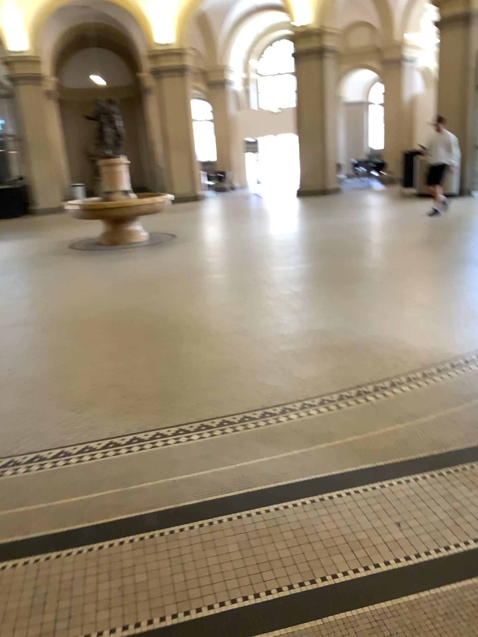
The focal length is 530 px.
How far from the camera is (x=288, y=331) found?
439 centimetres

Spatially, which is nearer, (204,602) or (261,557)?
(204,602)

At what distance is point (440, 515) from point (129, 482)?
53.7 inches

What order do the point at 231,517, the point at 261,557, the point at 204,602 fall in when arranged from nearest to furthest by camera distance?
the point at 204,602, the point at 261,557, the point at 231,517

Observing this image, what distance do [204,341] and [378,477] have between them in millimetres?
2179

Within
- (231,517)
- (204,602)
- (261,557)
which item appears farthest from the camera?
(231,517)

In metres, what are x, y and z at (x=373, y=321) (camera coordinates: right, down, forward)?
(1.11, 0.04, 4.44)

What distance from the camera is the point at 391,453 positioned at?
2.57 m

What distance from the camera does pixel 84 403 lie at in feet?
11.1

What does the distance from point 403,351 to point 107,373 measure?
212cm

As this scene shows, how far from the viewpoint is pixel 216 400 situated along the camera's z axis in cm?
327

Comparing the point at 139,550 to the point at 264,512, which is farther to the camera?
the point at 264,512

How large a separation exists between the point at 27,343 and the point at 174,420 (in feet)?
6.79

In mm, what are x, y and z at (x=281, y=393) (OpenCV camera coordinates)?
(255, 473, 3295)

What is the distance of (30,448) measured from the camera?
287 cm

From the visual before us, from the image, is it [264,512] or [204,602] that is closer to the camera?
[204,602]

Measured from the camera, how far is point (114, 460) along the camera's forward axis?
2.69 m

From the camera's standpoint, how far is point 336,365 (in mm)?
3637

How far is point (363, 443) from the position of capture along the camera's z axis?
2.67 metres

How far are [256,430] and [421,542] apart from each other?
1098mm

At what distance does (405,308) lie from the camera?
4.65m

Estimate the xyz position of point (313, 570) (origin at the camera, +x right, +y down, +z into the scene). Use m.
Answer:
(0.26, 0.89, 1.88)

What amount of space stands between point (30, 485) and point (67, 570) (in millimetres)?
659
